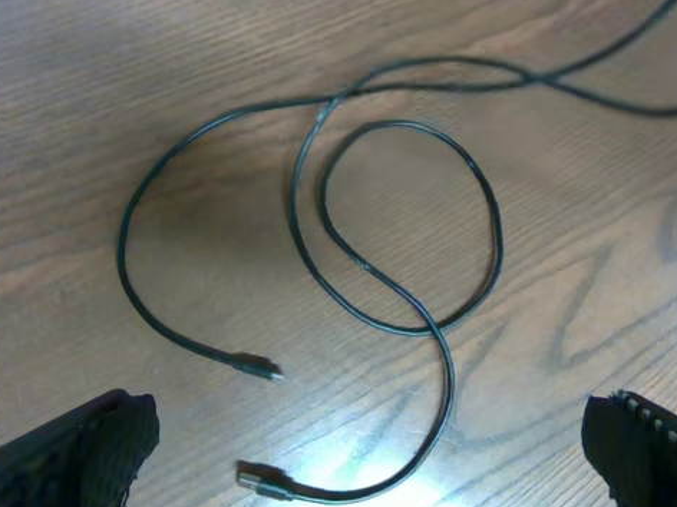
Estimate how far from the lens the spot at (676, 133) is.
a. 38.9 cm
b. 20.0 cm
a
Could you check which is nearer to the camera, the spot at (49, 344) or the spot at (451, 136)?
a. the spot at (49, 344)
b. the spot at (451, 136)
a
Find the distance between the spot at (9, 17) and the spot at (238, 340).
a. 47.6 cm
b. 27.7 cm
b
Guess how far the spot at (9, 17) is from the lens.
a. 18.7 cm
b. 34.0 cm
b
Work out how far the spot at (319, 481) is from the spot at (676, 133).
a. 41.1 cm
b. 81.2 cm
a
